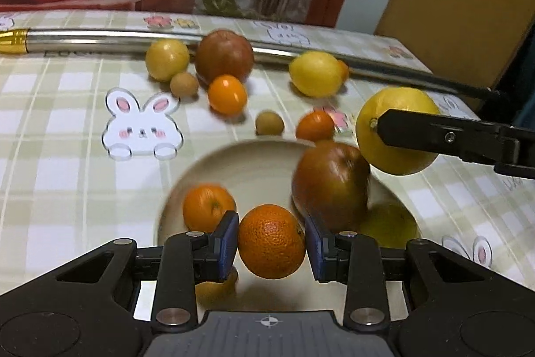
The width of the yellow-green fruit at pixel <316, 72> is 5.8 centimeters.
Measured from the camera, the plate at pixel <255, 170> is 24.8 centimeters away.
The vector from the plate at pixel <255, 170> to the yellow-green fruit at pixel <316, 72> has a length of 14.5 centimeters.
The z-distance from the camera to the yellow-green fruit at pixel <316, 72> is 34.1 centimeters.
